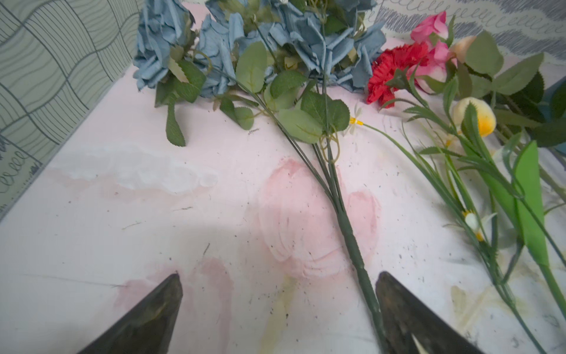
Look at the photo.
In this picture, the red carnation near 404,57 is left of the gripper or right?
Right.
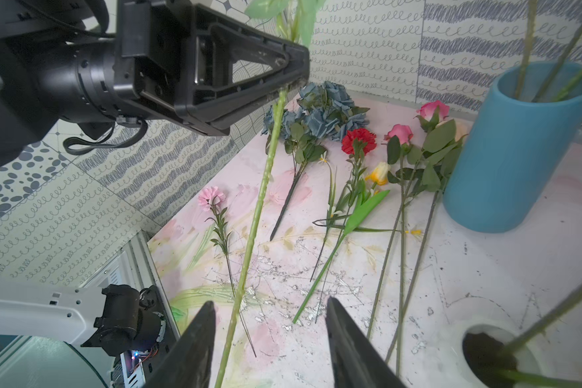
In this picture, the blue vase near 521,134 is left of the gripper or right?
Right.
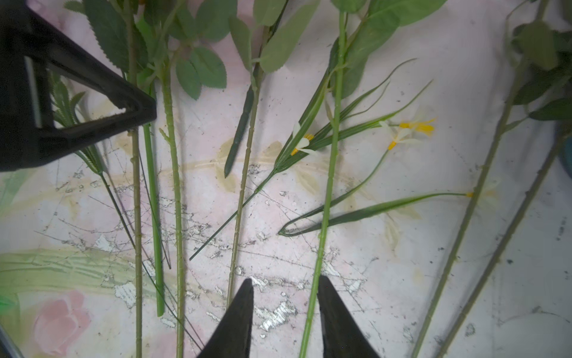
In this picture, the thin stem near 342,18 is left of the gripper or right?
Right.
